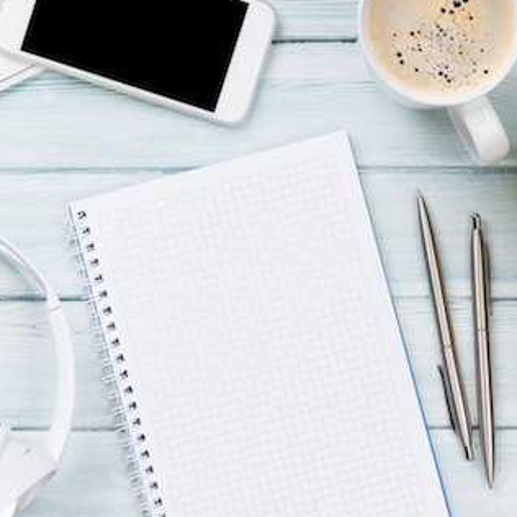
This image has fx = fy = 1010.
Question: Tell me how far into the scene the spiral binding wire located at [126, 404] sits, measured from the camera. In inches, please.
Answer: 21 in

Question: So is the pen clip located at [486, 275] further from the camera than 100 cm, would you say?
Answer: no

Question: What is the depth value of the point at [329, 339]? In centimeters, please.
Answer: 54 cm

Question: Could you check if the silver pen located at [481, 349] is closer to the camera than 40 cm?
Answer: no

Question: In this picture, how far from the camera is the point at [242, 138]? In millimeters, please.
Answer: 539 mm

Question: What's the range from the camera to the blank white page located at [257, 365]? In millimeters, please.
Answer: 535 mm

